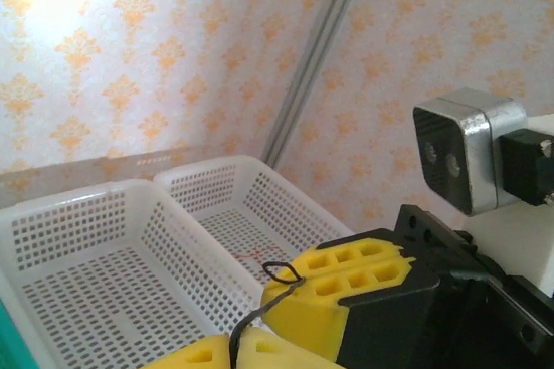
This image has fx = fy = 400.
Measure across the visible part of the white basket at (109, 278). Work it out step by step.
Physical size ~ 25.9 cm
Opposite edges: (12, 316), (202, 230)
Size in the image = sqrt((202 - 12)**2 + (316 - 230)**2) = 209 px
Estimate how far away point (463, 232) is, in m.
0.19
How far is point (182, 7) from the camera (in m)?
0.57
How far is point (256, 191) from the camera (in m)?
0.81
